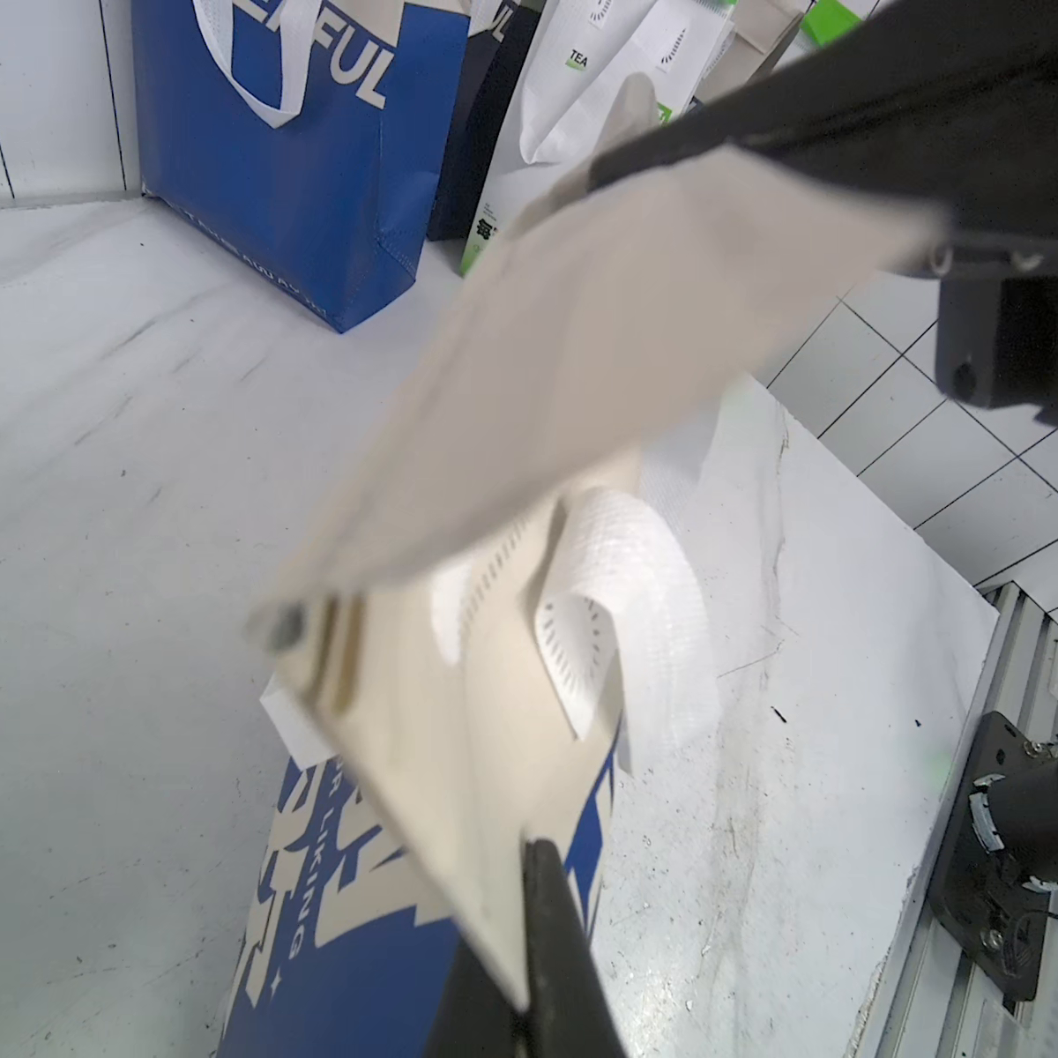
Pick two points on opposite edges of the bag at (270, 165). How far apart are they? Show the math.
True span ~ 21.6 cm
Edge pixels: (142, 165), (439, 165)
Span in the image = 439 - 142 = 297 px
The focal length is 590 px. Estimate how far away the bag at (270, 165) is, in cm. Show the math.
Distance from the camera = focal length * true span / span in the image = 590 * 21.6 / 297 = 42.9 cm
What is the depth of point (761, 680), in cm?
40.1
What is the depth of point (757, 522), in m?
0.48
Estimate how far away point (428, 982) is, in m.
0.09
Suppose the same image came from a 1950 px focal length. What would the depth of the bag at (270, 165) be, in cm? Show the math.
Distance from the camera = focal length * true span / span in the image = 1950 * 21.6 / 297 = 141.8 cm
